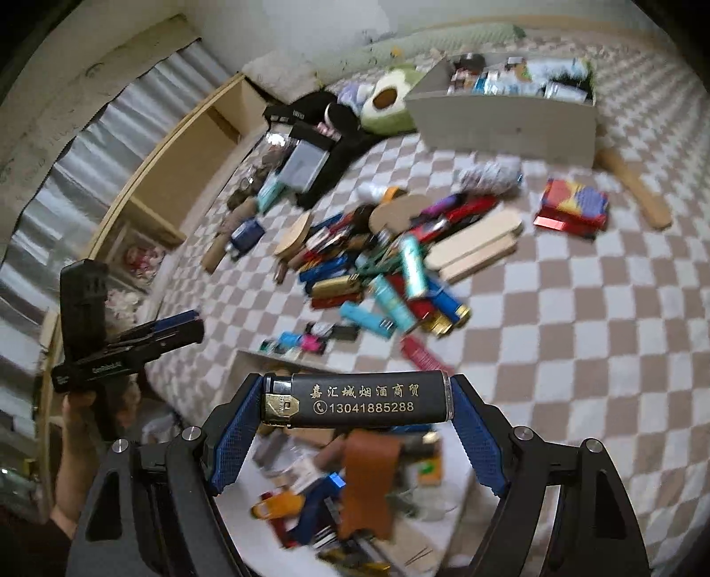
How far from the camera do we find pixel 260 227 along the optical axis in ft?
1.770

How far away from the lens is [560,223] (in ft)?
0.803

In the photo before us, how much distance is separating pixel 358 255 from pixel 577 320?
11.22 inches

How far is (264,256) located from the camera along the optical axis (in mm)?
514

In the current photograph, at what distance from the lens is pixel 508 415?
0.202 m

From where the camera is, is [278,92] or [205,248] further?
[278,92]

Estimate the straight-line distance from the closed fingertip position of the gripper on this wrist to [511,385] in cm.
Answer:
16.6

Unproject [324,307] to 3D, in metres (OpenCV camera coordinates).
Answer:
(-0.045, 0.003, 0.373)

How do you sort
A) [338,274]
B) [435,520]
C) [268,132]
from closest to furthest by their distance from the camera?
[435,520]
[338,274]
[268,132]

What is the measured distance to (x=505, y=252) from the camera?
27.0cm

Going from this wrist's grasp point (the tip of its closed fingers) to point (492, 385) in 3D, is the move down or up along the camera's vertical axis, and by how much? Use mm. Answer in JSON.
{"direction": "down", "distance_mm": 37}

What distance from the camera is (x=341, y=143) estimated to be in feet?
1.688

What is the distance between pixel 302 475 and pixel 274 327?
0.235 metres

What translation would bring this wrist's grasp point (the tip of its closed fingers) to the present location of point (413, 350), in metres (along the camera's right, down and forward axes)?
(0.056, 0.010, 0.143)

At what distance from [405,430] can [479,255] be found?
20.0cm

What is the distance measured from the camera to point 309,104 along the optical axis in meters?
0.594

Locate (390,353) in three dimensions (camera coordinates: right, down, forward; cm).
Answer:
(3.6, 5.2, 29.4)

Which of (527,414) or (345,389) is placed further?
(527,414)

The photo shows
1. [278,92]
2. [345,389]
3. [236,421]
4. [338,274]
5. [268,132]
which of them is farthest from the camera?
[278,92]

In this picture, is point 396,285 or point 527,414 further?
point 396,285

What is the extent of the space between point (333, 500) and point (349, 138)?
634 mm

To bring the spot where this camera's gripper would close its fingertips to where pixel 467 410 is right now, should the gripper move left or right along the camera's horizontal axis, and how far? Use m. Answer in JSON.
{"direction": "right", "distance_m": 0.038}

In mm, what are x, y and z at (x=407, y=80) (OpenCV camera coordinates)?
(100, -456, 410)

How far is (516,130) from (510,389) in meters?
0.350

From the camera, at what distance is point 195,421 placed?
0.402 meters

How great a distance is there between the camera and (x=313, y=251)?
41.4 centimetres

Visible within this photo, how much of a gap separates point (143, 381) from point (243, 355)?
2.008ft
